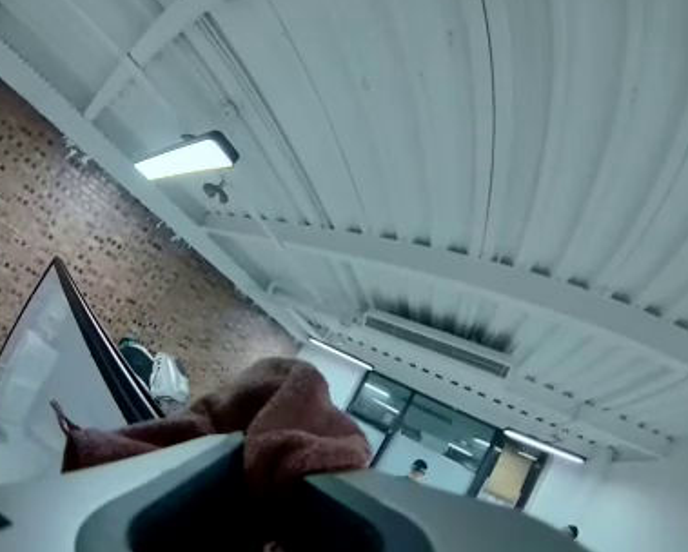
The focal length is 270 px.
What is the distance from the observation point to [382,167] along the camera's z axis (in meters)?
1.46

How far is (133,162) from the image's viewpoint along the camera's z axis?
6.707ft

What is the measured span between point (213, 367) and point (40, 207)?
3007 mm

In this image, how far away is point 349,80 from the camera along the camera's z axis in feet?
3.54

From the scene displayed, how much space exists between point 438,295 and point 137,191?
9.647ft

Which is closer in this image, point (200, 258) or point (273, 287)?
point (200, 258)

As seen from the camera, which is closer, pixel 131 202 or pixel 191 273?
pixel 131 202

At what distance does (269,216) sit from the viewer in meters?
2.46

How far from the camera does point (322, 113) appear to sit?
1281 mm

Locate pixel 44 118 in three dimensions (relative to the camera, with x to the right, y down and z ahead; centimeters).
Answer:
(-230.1, -144.5, 123.4)

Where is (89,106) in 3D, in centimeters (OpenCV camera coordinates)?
(-196.5, -153.8, 146.5)

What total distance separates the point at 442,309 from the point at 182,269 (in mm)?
2779

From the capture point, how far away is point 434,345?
95.56 inches

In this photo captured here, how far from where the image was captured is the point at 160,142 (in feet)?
6.36

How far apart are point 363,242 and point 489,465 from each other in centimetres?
430.2

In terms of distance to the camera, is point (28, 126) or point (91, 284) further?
point (91, 284)

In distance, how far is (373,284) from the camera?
8.957 feet
